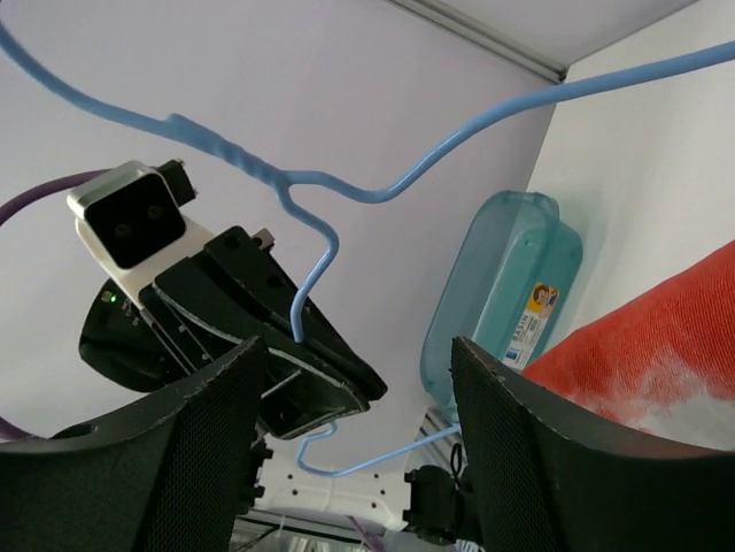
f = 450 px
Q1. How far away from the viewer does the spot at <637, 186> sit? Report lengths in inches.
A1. Approximately 22.9 in.

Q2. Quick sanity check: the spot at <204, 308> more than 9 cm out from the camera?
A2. Yes.

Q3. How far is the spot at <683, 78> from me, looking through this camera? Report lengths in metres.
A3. Approximately 0.564 m.

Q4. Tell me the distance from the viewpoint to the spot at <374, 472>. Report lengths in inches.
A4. Approximately 23.9 in.

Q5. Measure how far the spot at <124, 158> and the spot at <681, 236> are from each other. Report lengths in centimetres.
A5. Approximately 81.3 cm.

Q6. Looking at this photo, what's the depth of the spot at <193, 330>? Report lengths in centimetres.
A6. Approximately 21.3 cm.

